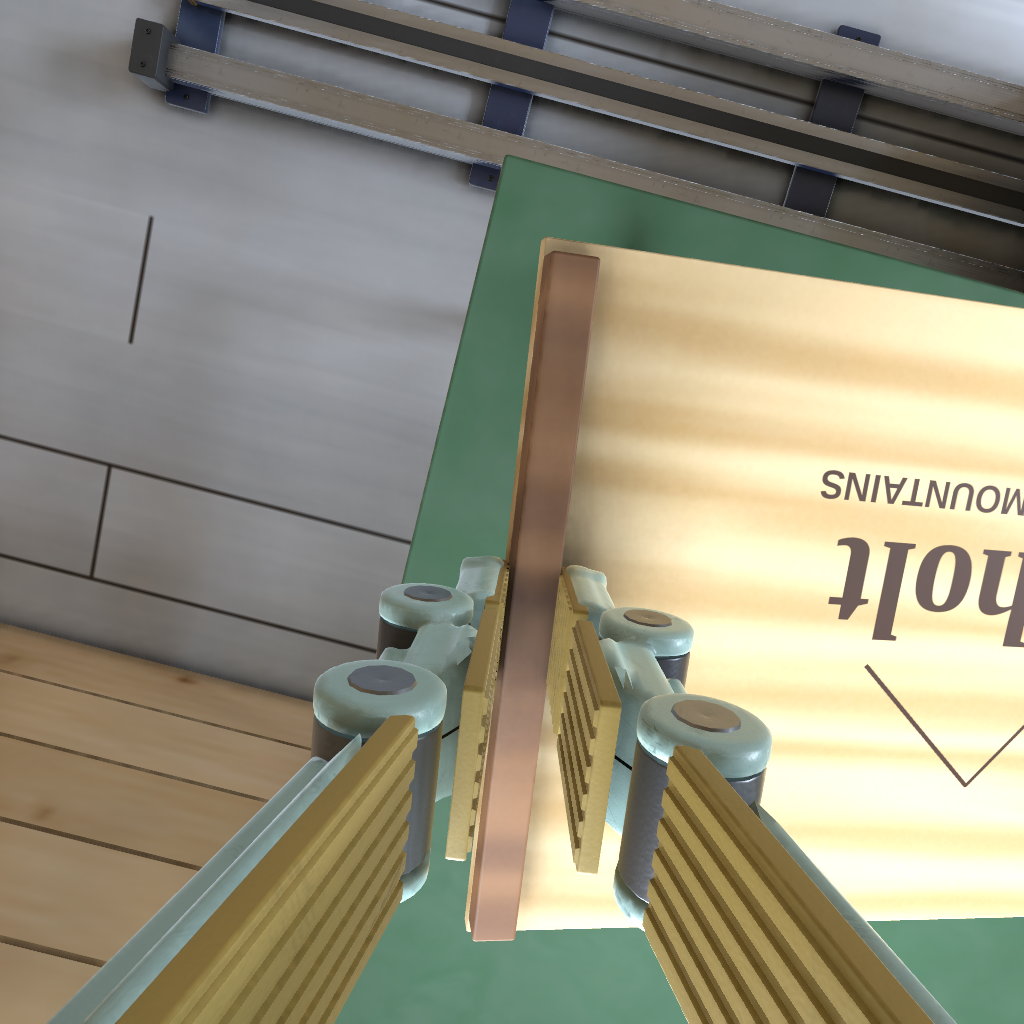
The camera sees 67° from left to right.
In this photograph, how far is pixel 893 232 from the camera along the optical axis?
1108 millimetres

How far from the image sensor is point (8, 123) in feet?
3.661

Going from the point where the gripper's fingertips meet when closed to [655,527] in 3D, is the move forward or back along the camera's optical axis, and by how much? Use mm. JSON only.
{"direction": "forward", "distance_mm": 24}

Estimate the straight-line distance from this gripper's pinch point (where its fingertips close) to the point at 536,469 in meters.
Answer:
0.045

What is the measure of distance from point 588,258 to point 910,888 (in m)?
0.236

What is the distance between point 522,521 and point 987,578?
0.155m

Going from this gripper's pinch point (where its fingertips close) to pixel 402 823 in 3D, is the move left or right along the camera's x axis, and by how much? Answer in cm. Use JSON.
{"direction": "left", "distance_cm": 2.1}

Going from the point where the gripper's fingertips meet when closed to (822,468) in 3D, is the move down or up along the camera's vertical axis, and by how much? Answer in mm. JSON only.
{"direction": "up", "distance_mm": 47}

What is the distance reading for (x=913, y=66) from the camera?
3.389 ft

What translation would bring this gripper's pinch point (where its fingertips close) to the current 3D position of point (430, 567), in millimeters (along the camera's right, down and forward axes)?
(-45, -6, 190)

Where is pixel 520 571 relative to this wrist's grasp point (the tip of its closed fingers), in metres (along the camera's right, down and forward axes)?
(-0.002, -0.018, 0.009)

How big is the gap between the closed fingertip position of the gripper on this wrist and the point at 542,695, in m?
0.025

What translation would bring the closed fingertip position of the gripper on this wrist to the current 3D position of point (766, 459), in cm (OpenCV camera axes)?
(7.0, -4.9, 2.6)

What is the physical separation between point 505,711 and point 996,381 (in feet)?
0.579

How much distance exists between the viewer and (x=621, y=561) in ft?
0.727

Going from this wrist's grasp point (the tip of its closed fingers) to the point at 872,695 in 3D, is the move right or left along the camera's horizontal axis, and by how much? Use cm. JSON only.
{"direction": "right", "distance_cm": 11.1}

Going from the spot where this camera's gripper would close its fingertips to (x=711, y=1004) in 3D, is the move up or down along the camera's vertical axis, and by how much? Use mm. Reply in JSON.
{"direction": "down", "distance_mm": 28}

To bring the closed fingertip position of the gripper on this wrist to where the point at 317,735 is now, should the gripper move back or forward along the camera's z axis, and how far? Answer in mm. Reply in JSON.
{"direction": "back", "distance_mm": 79}

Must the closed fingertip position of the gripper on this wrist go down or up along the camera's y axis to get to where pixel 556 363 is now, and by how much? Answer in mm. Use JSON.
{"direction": "up", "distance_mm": 72}

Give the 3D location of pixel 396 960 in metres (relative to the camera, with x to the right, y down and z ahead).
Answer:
(-0.064, 0.249, 0.426)
